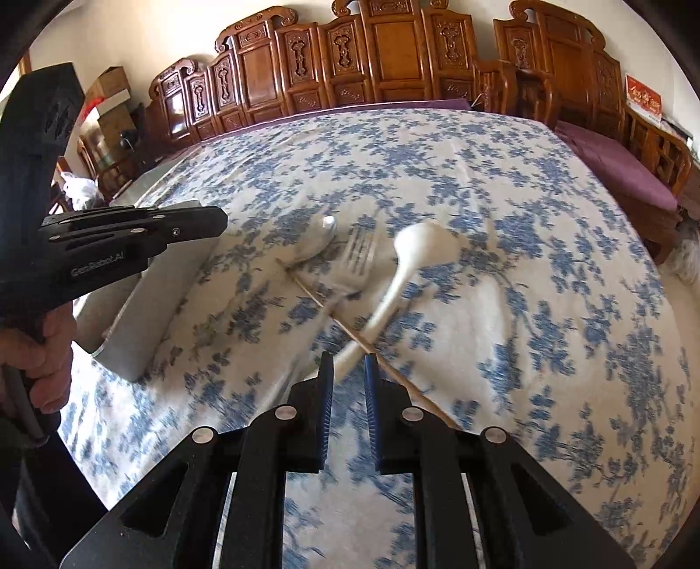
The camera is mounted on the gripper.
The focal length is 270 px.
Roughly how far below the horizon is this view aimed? 49 deg
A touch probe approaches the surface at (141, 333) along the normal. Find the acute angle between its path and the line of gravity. 89 deg
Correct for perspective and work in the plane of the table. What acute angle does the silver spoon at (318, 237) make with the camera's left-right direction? 68 deg
